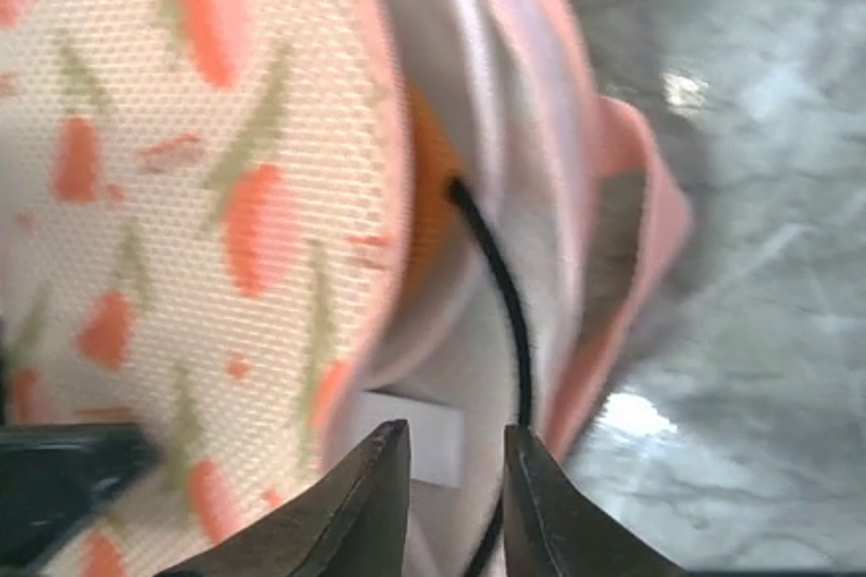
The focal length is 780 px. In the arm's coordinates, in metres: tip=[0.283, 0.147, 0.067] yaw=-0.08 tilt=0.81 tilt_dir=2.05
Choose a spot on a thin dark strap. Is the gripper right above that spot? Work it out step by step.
Thin dark strap: at (461, 197)
Spot straight below the gripper: (557, 385)
Gap right in the image ≈ -0.015 m
Gap up in the image ≈ 0.046 m
Image right, in the arm's axes = (cos(yaw), sin(yaw)) = (cos(-0.08), sin(-0.08)) = (0.997, -0.080)
Image up, in the arm's axes = (-sin(yaw), cos(yaw)) = (0.080, 0.997)
Move = gap right × image right + gap up × image up = -0.015 × (0.997, -0.080) + 0.046 × (0.080, 0.997) = (-0.011, 0.047) m
Goal = tip + move = (0.283, 0.147) + (-0.011, 0.047) = (0.272, 0.194) m
Length of the move = √((-0.011)² + 0.047²) = 0.048 m
Lined up (within 0.02 m)? 0.048 ≥ 0.02, so no
